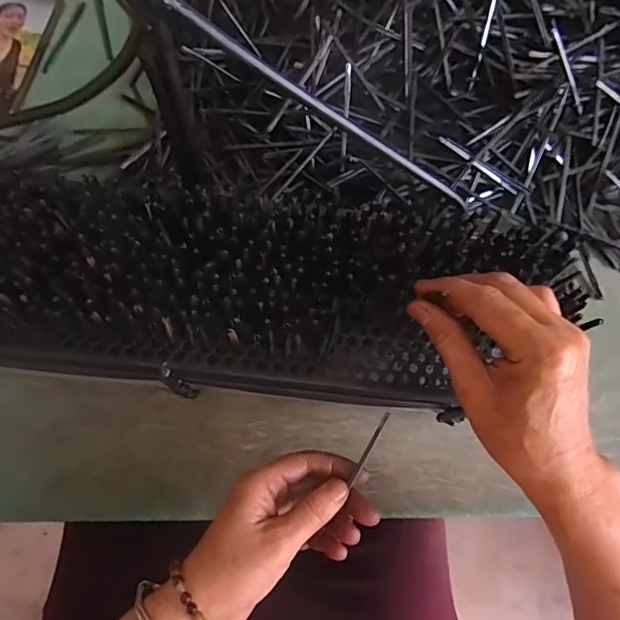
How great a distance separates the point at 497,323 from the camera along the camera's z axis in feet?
0.78

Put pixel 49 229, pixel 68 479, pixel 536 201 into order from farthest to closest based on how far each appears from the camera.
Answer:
pixel 536 201 → pixel 68 479 → pixel 49 229

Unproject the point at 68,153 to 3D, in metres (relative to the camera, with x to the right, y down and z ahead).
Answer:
(-0.244, -0.158, 0.468)

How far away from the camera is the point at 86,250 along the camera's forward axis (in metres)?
0.31

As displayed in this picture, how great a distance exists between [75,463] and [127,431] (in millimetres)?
49

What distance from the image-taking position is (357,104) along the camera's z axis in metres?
0.45

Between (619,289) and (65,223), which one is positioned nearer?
(65,223)

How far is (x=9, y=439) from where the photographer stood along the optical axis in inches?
15.02

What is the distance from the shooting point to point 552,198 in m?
0.46

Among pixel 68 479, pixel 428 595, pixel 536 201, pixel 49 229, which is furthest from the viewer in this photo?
pixel 536 201

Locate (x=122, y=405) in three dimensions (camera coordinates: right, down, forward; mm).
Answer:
(-163, 83, 391)

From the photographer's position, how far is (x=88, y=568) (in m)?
0.44

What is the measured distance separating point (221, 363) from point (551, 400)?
20.6cm

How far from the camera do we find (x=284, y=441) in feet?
1.28

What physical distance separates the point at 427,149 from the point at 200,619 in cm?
41.0

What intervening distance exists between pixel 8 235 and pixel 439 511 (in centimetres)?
38.9

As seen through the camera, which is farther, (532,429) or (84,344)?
(84,344)

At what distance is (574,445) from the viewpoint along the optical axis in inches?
9.29

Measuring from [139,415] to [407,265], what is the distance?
0.25 meters

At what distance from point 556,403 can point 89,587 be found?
461mm

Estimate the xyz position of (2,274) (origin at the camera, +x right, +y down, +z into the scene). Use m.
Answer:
(-0.207, -0.023, 0.305)

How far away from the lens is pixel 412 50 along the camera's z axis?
46.2 centimetres

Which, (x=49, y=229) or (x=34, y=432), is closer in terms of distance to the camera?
(x=49, y=229)
